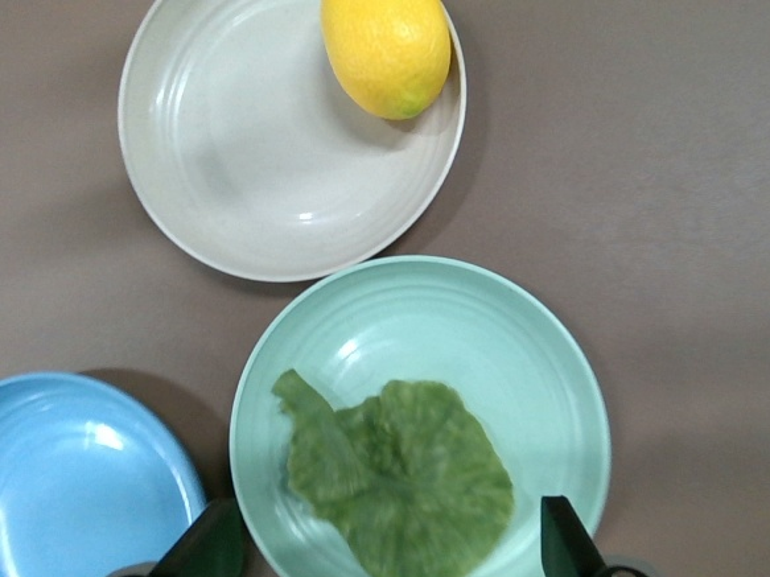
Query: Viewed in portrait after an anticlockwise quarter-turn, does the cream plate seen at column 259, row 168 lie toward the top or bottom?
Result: Bottom.
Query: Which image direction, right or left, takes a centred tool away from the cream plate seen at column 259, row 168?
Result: Right.
